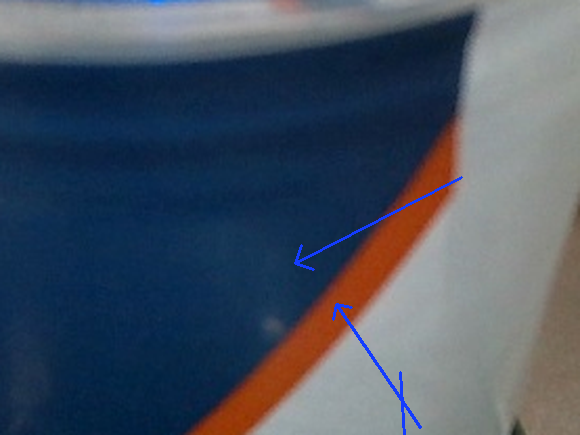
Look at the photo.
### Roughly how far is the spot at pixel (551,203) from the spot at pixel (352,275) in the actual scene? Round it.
2 cm

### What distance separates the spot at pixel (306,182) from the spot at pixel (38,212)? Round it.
2 cm

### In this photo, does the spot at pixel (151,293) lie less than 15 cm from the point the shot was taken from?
yes

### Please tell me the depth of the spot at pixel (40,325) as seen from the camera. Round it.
7 cm

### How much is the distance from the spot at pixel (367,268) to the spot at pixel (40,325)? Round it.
3 cm

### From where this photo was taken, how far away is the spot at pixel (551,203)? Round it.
8 cm

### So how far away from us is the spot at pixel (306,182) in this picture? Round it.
6 cm

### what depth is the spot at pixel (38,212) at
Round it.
6 cm

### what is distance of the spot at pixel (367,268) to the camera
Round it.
7 cm

